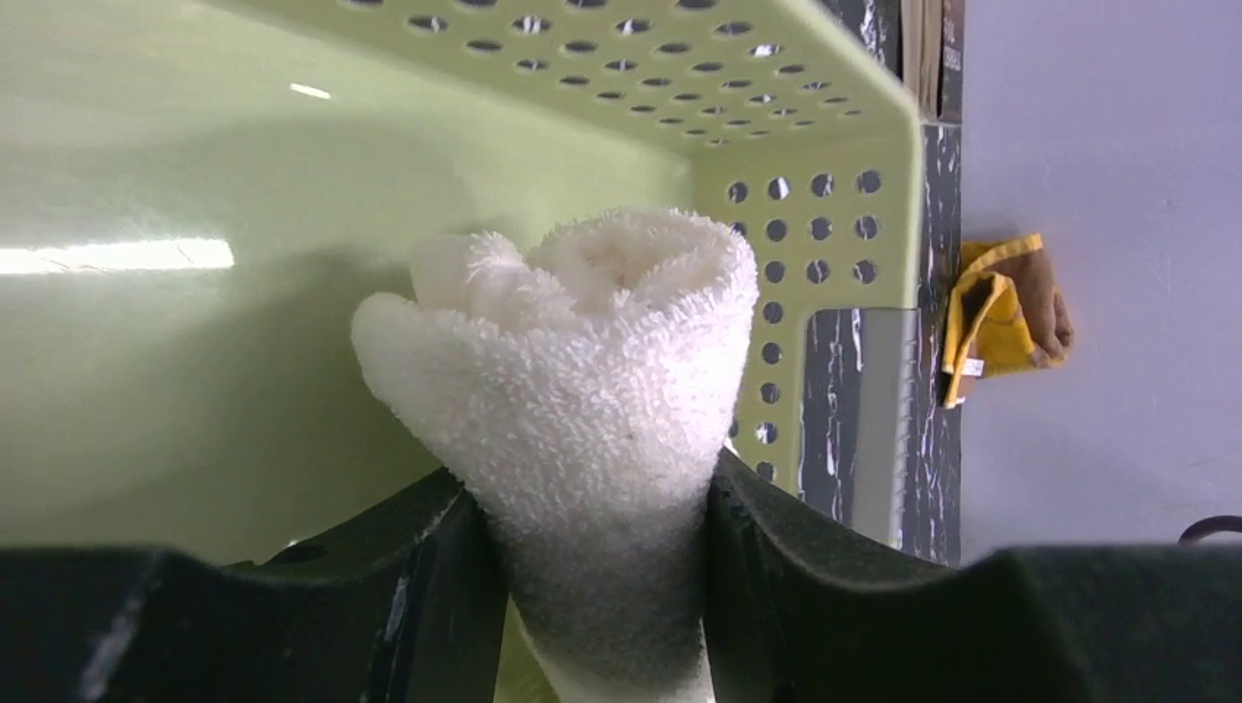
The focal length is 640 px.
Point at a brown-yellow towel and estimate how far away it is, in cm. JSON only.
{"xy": [1011, 330], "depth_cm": 59.5}
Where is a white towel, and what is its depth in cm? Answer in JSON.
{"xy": [554, 366], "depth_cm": 8.6}
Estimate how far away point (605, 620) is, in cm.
10.7
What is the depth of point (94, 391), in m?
0.108
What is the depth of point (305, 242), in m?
0.133
